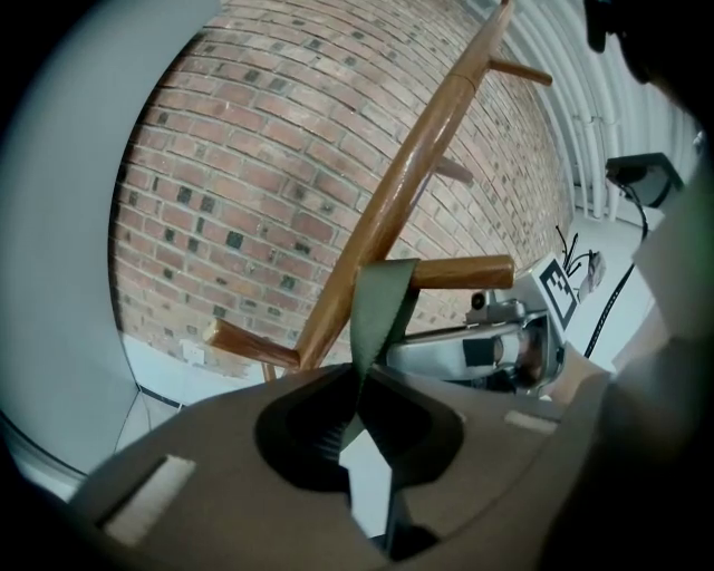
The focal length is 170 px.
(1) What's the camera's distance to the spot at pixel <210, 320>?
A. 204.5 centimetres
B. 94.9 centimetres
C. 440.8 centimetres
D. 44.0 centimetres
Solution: D
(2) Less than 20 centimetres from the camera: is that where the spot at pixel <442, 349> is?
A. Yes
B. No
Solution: A
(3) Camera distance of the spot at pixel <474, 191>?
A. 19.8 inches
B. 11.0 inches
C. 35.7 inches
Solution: A
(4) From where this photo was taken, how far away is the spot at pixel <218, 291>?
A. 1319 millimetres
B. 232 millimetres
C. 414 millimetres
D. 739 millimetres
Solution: C
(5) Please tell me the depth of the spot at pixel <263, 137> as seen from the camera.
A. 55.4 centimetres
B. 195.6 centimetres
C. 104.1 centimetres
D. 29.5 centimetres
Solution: D
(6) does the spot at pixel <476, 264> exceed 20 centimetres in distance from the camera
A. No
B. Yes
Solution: A
